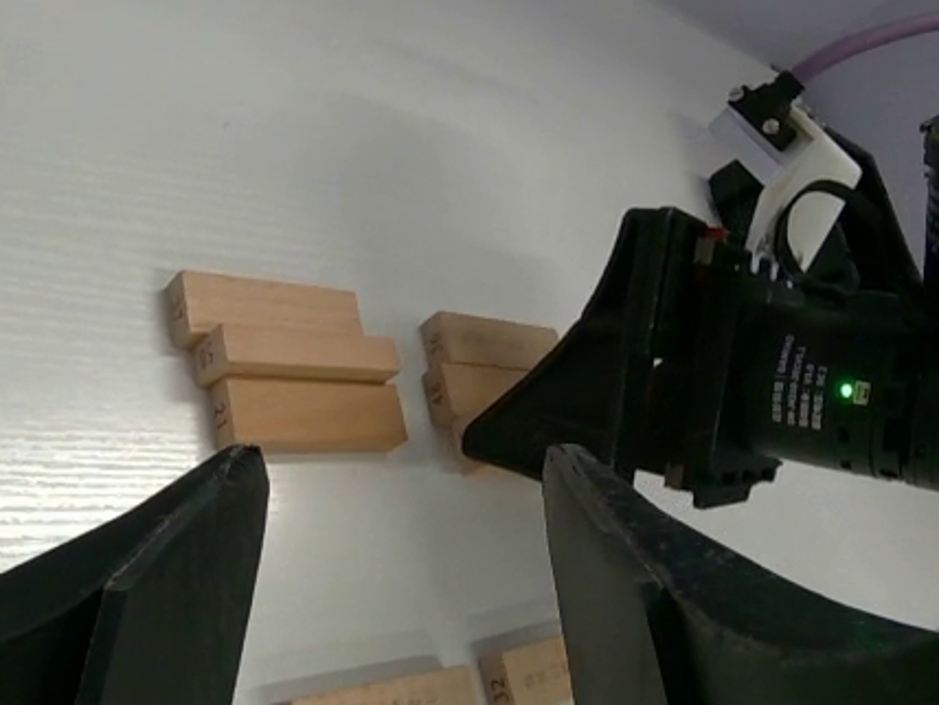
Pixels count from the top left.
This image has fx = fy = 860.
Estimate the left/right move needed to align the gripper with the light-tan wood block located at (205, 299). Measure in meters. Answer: 0.075 m to the left
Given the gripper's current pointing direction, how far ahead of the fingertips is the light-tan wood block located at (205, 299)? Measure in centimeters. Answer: 12.8 cm
